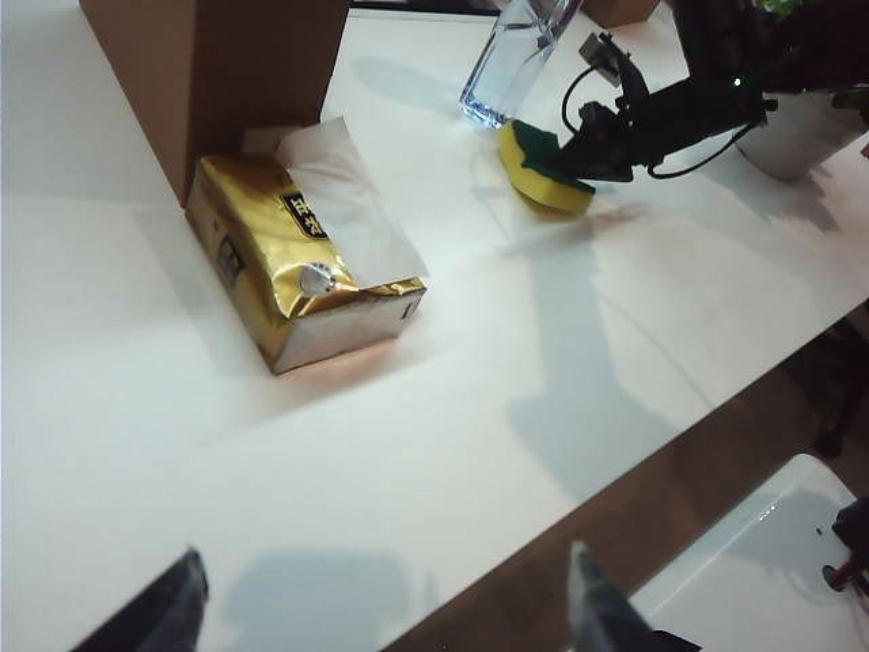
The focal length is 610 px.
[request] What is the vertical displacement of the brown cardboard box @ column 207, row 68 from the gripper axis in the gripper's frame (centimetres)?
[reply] up 3.8
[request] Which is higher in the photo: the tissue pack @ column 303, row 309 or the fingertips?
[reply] the tissue pack @ column 303, row 309
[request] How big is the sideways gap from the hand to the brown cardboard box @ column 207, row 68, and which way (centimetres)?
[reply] left 12.9
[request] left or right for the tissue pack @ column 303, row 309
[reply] left
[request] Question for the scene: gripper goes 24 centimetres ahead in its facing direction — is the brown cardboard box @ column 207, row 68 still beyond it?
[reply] yes
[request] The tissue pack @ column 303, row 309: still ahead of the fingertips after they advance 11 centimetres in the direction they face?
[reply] yes
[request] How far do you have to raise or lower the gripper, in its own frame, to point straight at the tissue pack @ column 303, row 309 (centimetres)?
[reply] down 8.0
